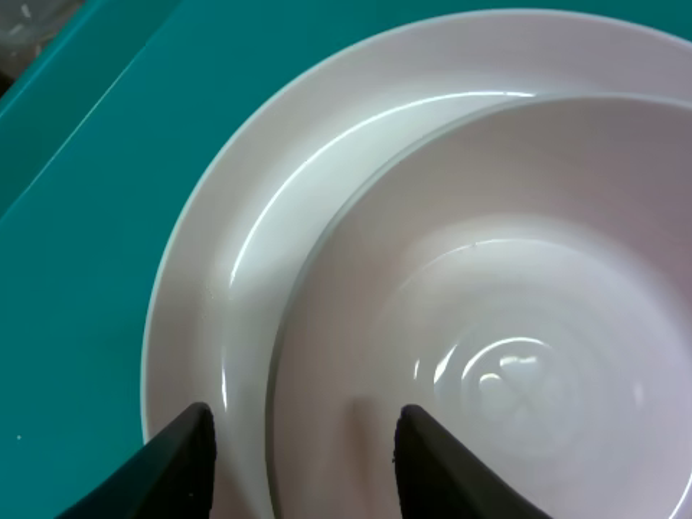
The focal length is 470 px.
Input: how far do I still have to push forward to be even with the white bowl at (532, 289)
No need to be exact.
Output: 4 cm.
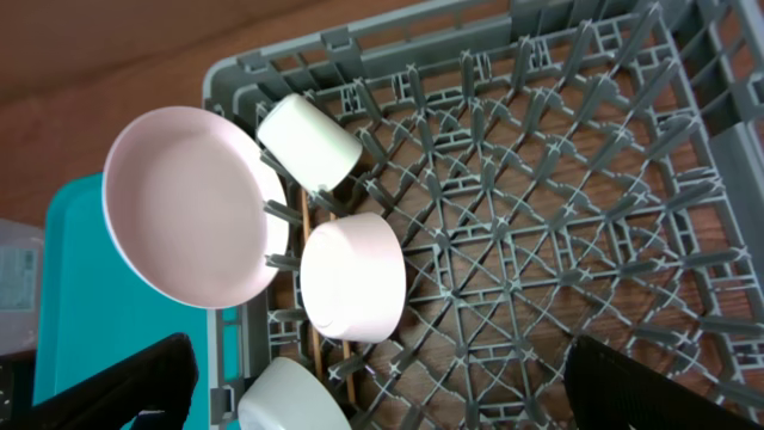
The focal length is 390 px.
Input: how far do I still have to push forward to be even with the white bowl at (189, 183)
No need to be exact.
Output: 27 cm.
